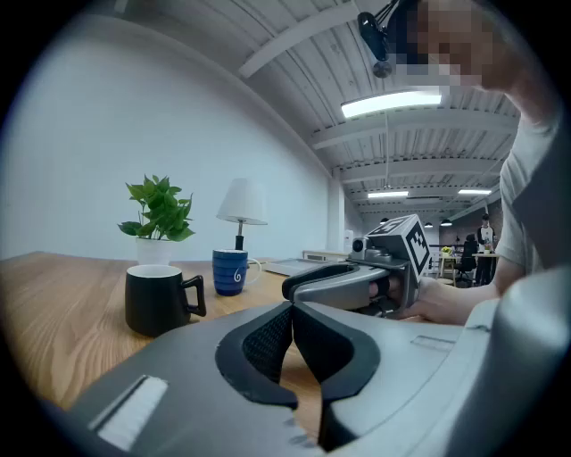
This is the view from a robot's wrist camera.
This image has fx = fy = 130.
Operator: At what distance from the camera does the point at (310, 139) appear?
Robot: It's about 2.14 m away.
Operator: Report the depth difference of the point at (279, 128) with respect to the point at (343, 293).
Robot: The point at (279, 128) is 1.54 m farther back.
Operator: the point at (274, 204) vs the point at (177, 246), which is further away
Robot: Looks like the point at (274, 204).
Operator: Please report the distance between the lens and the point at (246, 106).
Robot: Maybe 1.17 m.
